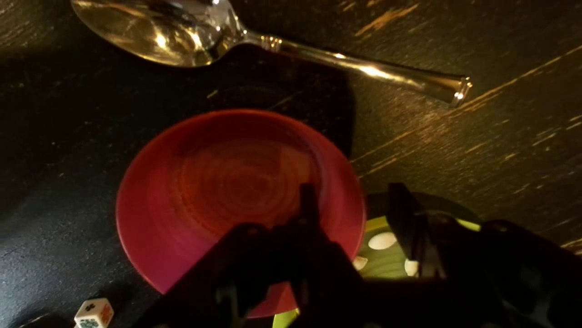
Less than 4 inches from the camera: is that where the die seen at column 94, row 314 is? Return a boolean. False
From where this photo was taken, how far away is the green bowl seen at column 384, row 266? It's roughly 9.3 inches from the lens.
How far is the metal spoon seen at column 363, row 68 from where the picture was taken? It's about 6.8 inches away.
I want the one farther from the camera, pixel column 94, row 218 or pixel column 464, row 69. It's pixel column 94, row 218.
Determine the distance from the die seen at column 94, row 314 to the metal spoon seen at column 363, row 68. Looks like 9.2 inches.
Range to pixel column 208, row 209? About 7.3 inches.
